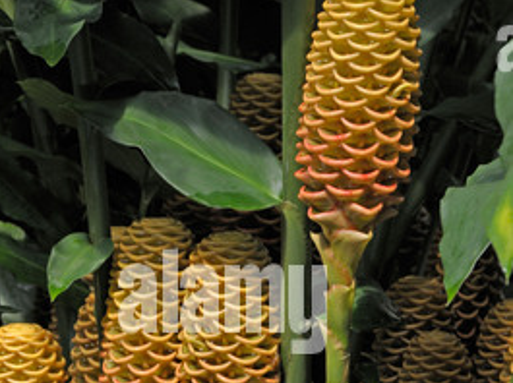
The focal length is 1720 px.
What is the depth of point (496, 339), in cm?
139.3
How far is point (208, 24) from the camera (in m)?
1.622
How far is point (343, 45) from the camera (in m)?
1.191
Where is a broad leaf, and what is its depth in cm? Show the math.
Position in the image: (182, 144)
Edges: (28, 80), (281, 186)
Apparent span = sqrt((281 - 28)^2 + (186 - 80)^2) = 274 px
True span: about 20.9 cm
Depth = focal length * true span / apparent span = 1720 * 20.9 / 274 = 131.2 cm
